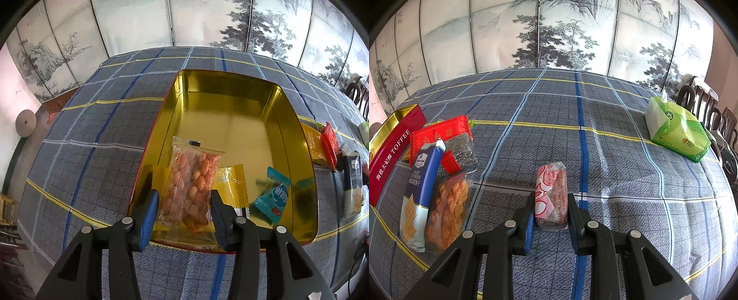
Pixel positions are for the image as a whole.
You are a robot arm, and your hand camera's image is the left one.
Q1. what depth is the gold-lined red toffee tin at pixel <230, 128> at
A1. 7.7 in

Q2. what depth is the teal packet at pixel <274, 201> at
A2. 4.6 in

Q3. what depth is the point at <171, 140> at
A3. 7.5 in

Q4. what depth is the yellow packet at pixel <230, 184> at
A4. 5.4 in

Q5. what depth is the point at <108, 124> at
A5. 8.7 in

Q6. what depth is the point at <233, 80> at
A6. 7.9 in

